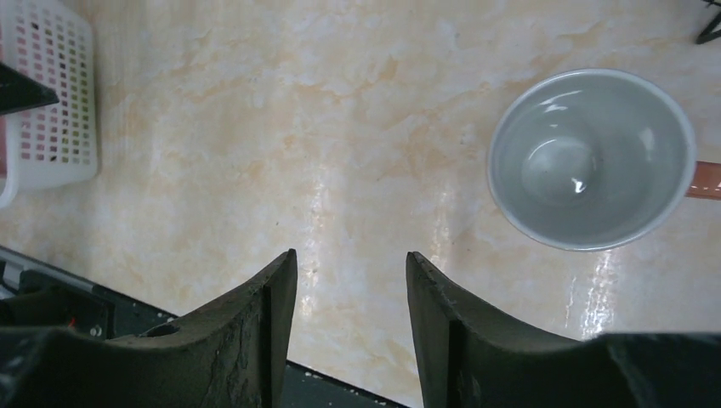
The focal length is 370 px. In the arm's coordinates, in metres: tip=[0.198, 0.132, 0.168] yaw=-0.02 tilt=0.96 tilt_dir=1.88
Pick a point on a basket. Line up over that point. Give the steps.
Basket: at (48, 159)
Where the gripper would land: (436, 235)
Error right in the image ≈ -0.409 m
Error up in the image ≈ 0.073 m
Image right, in the arm's axes = (cos(yaw), sin(yaw)) = (cos(-0.02), sin(-0.02)) = (1.000, -0.020)
Image up, in the arm's axes = (-sin(yaw), cos(yaw)) = (0.020, 1.000)
Move = error right × image right + error up × image up = -0.409 × (1.000, -0.020) + 0.073 × (0.020, 1.000) = (-0.408, 0.081) m
Target = tip + move = (0.198, 0.132) + (-0.408, 0.081) = (-0.210, 0.213) m
Distance to move = √((-0.408)² + 0.081²) = 0.416 m
Lined up before moving (within 0.02 m)? 0.416 ≥ 0.02, so no
